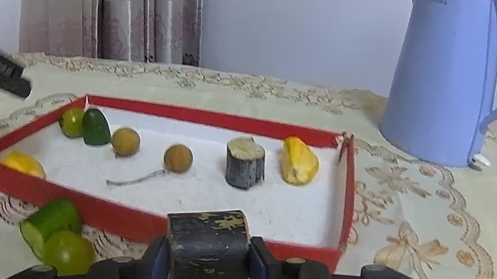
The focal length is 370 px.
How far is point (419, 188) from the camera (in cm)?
34.6
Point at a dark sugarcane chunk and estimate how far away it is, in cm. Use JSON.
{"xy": [244, 170], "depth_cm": 32.0}
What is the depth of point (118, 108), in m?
0.440
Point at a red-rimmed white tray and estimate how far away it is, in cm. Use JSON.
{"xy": [307, 221], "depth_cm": 28.7}
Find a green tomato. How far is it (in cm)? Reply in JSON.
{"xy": [69, 121], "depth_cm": 39.1}
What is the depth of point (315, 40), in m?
1.194
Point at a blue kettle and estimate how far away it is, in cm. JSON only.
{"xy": [438, 114], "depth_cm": 39.0}
